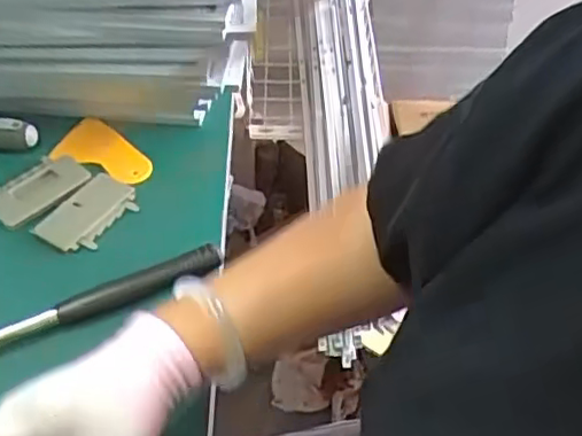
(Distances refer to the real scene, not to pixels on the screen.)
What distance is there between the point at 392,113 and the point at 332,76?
0.24 m

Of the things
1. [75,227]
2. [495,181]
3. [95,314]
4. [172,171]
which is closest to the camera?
[495,181]

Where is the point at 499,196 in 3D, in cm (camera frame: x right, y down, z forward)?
(9.3, -0.9, 31.1)

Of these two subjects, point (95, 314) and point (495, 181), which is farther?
point (95, 314)

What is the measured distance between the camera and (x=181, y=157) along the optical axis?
77.1 cm

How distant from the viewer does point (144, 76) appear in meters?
0.63

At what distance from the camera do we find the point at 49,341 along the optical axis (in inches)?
20.86

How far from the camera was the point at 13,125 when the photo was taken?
0.65m

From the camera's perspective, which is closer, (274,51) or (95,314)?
(95,314)

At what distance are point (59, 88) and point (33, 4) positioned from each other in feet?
0.31

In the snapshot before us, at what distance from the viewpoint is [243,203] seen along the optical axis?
48.79 inches

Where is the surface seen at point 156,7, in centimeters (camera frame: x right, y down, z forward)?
(-11.2, -17.6, 58.4)

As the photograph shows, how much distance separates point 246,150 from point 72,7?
2.077 ft

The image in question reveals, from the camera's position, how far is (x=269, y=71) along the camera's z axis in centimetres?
108.7

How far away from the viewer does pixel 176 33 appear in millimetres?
597

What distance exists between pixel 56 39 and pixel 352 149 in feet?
1.78

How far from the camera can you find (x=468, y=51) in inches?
63.57

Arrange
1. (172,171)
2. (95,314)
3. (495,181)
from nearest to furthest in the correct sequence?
(495,181) < (95,314) < (172,171)

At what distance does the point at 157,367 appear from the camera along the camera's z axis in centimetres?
40.7

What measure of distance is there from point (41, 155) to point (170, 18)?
18.5 centimetres

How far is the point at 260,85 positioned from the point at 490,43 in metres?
0.81

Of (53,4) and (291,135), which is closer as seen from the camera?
(53,4)

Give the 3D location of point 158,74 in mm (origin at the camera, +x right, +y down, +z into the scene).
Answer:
(-118, -128, 624)
